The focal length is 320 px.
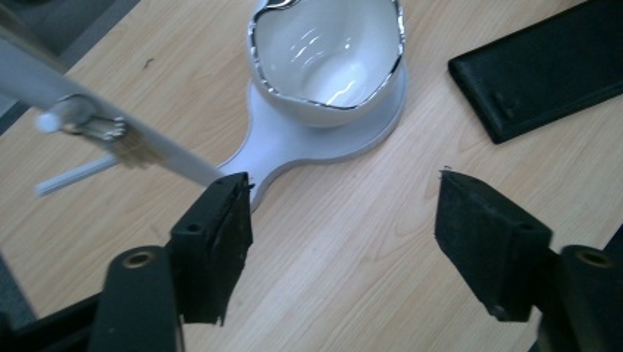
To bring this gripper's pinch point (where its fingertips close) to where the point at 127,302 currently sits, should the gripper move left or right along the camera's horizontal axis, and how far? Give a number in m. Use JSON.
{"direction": "left", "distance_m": 0.042}

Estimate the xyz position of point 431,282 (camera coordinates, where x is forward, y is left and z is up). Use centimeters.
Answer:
(26.8, -10.1, -9.0)

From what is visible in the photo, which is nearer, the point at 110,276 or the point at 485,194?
the point at 110,276

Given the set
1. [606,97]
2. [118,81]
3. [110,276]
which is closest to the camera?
[110,276]

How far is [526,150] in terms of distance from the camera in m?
0.283

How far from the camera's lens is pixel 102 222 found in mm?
354

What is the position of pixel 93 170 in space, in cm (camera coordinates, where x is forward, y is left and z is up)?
(19.1, 13.2, 0.3)

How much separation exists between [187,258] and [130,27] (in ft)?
1.584

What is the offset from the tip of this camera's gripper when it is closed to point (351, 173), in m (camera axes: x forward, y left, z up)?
(0.197, -0.029, 0.010)

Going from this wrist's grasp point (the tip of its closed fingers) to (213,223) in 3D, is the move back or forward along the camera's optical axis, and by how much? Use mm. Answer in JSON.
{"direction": "back", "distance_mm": 38}

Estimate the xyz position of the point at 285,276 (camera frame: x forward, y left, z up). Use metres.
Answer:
(0.295, 0.024, -0.093)

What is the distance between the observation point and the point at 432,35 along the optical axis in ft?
1.103

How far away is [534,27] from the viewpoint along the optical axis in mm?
298

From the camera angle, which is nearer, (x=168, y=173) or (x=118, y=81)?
(x=168, y=173)

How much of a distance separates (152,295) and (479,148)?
0.990ft

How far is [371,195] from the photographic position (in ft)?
0.985

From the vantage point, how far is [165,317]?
5.2 centimetres

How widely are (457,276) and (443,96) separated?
0.171 metres

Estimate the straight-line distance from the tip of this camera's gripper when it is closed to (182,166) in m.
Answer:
0.163

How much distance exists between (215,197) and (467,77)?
11.42 inches

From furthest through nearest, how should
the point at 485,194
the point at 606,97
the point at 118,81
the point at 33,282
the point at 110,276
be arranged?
the point at 118,81, the point at 33,282, the point at 606,97, the point at 485,194, the point at 110,276

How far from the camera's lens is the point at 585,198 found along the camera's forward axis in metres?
0.262

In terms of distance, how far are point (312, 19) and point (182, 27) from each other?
8.32 inches

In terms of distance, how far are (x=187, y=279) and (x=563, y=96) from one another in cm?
33.4

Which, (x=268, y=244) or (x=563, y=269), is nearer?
(x=563, y=269)

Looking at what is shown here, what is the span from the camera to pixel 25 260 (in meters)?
0.359

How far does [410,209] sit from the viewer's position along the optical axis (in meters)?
0.289
